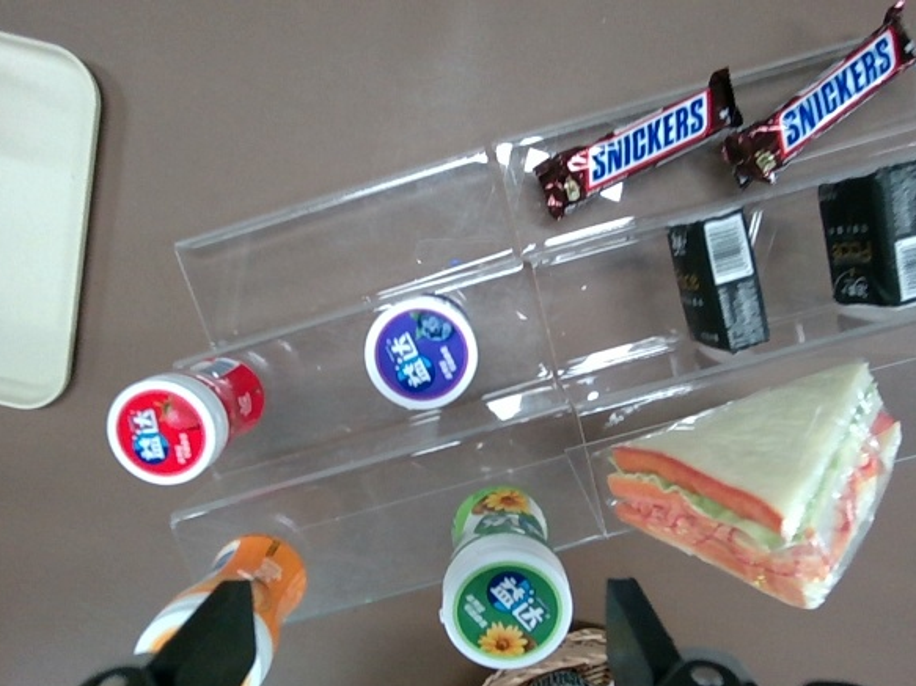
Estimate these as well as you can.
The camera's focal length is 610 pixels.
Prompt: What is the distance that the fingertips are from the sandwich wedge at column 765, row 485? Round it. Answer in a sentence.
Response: Measured at the fingertips, my distance to the sandwich wedge at column 765, row 485 is 15 cm.

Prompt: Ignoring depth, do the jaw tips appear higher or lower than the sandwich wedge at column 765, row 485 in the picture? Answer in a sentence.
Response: In the picture, the jaw tips appear lower than the sandwich wedge at column 765, row 485.

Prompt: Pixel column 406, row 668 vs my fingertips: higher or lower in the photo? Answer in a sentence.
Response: Pixel column 406, row 668 is lower in the photo.

